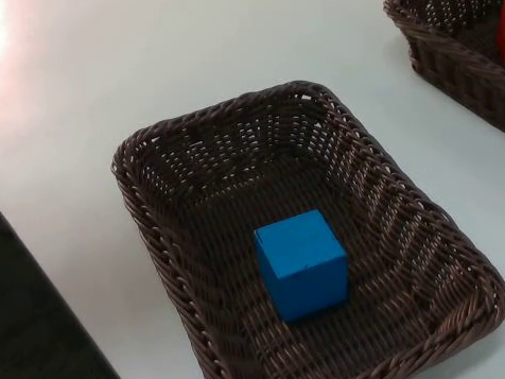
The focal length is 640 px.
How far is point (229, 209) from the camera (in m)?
0.537
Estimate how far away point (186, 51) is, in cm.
71.3
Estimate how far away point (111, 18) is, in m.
0.766
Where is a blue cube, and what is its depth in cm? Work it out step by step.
Location: (300, 255)
Endpoints: (285, 220), (321, 308)
Size in the image = √((321 - 285)² + (308 - 220)²) = 95 px
Actual size ≈ 6.7 cm
Distance from the camera = focal length · actual size / size in the image = 640 · 6.7 / 95 = 45.1 cm
